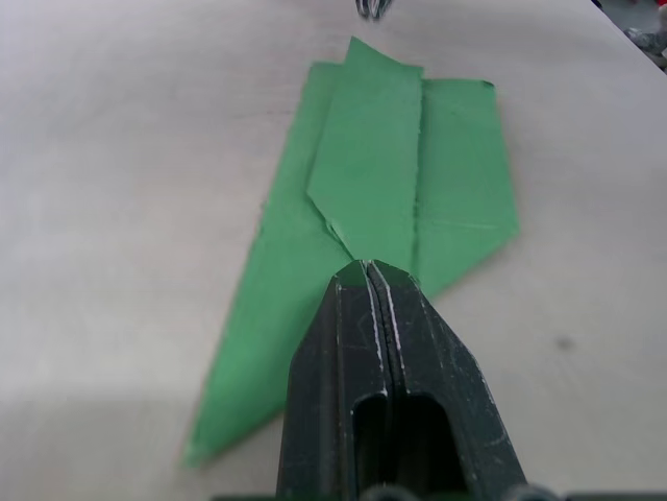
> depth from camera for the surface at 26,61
That's 13.8 cm.
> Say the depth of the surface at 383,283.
Approximately 8.2 cm.
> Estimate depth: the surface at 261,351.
Approximately 8.9 cm.
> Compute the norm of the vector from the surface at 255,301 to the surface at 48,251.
roughly 5.2 cm
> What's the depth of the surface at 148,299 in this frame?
About 9.3 cm.
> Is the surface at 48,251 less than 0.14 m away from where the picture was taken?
Yes
